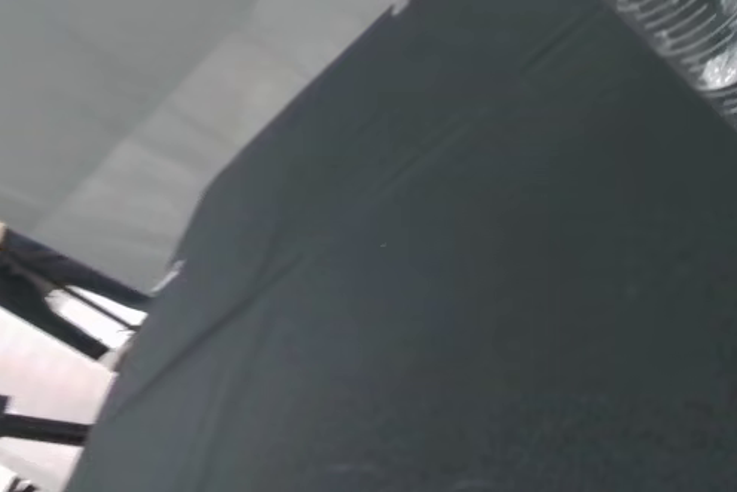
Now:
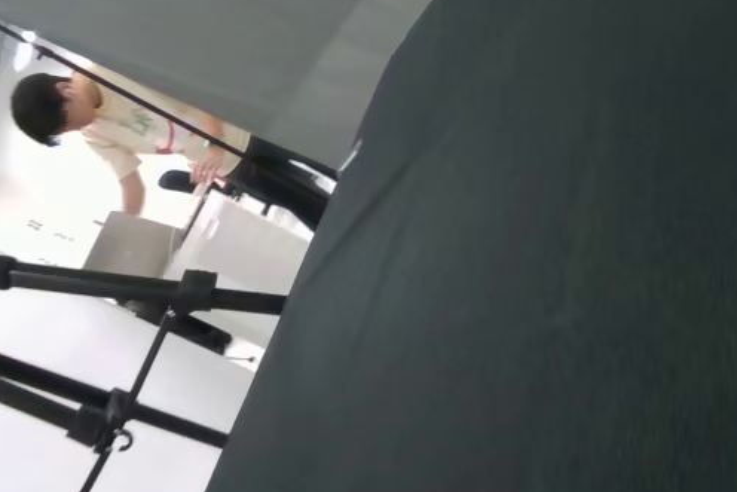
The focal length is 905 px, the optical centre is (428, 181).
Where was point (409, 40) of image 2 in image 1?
[238, 162]
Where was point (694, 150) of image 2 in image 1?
[595, 323]
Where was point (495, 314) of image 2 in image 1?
[385, 464]
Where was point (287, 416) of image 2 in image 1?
out of view
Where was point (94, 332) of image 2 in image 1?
out of view
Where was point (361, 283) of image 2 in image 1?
[200, 417]
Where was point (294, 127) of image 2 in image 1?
[70, 228]
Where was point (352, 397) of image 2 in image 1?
out of view
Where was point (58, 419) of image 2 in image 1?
out of view
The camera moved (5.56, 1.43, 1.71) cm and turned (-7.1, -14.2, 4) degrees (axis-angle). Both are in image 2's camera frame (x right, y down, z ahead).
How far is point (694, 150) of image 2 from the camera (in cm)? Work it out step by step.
Match in image 1: (595, 323)
Lens distortion: small
Without the rotation = (595, 323) rotated by (7.1, 14.2, -4) degrees = (847, 195)
Disparity in x = 847 - 694 = 153 px
Pixels from centre = 847 - 428 = 419 px
Depth = (focal length * move right - pixels from centre * move ahead) / disparity = (905 * 5.56 - 419 * 1.71) / 153 = (5031.8 - 716.49) / 153 = 4315.31 / 153 = 28.2 cm
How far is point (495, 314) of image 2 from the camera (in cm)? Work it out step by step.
Match in image 1: (385, 464)
Lens distortion: small
Without the rotation = (385, 464) rotated by (7.1, 14.2, -4) degrees = (626, 344)
Disparity in x = 626 - 495 = 131 px
Pixels from centre = 626 - 428 = 198 px
Depth = (focal length * move right - pixels from centre * move ahead) / disparity = (905 * 5.56 - 198 * 1.71) / 131 = (5031.8 - 338.58) / 131 = 4693.22 / 131 = 35.8 cm
